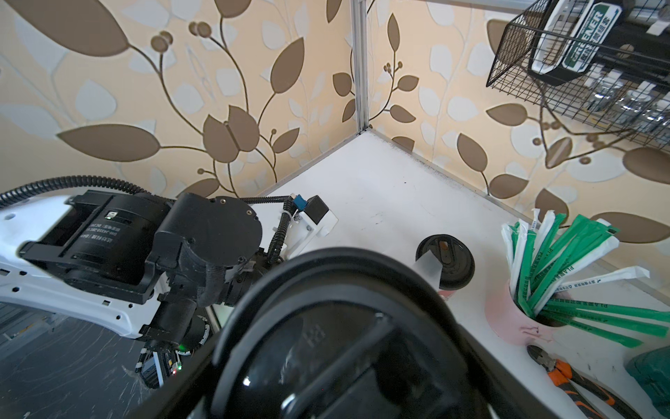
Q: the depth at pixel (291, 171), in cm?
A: 87.0 cm
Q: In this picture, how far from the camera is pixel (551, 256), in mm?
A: 381 mm
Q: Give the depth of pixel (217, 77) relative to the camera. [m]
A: 0.566 m
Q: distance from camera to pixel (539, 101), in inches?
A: 18.9 in
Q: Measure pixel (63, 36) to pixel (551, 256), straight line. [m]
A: 0.880 m
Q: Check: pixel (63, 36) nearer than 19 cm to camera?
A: no
